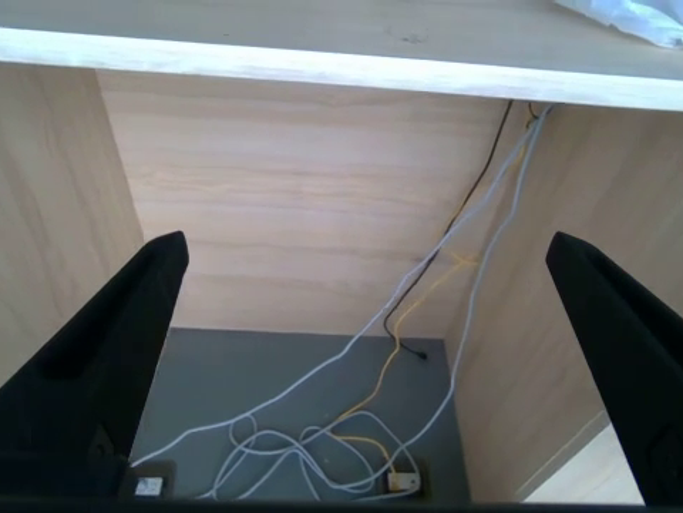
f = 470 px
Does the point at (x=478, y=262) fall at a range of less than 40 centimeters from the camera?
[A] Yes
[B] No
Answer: [B] No
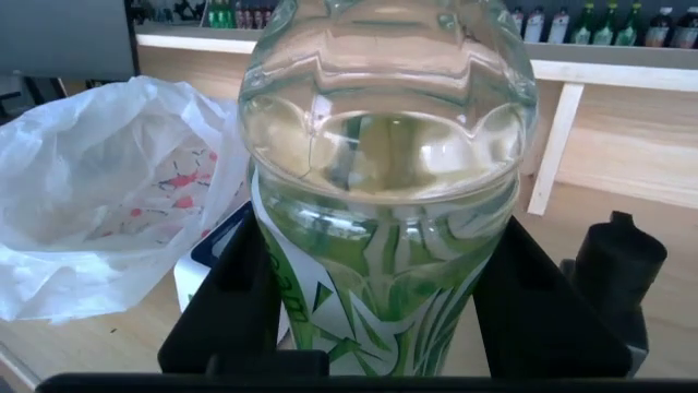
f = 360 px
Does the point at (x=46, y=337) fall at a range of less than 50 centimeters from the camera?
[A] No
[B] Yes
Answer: [B] Yes
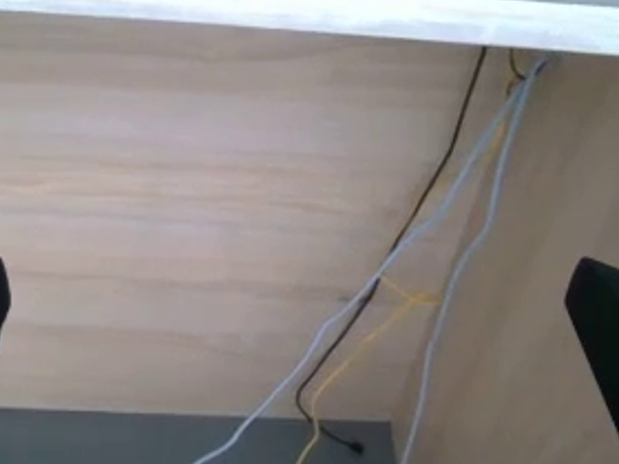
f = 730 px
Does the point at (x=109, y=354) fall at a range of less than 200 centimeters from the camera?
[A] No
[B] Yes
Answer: [B] Yes
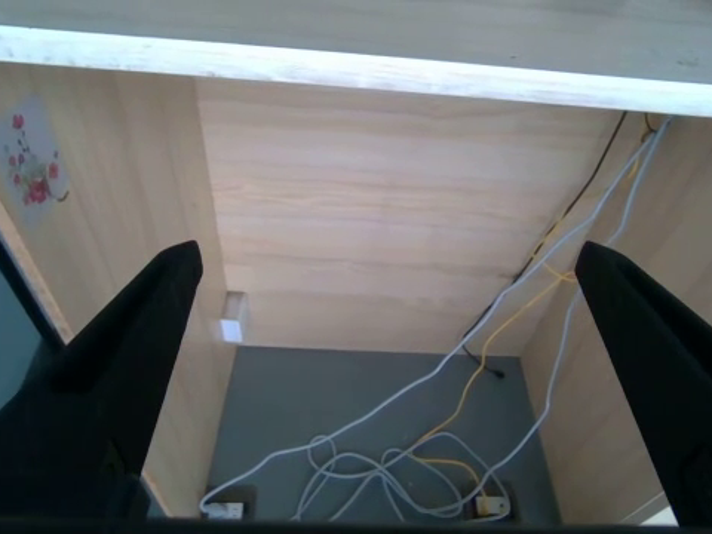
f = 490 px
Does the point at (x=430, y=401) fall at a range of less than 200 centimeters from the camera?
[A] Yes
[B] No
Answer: [A] Yes
